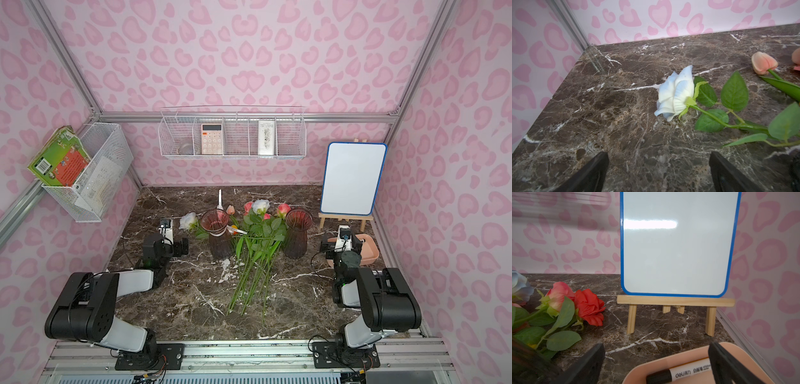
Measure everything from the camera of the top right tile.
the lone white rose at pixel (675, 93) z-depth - 16cm
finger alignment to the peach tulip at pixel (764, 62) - Right: 20cm, up: 5cm
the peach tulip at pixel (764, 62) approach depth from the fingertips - 15cm
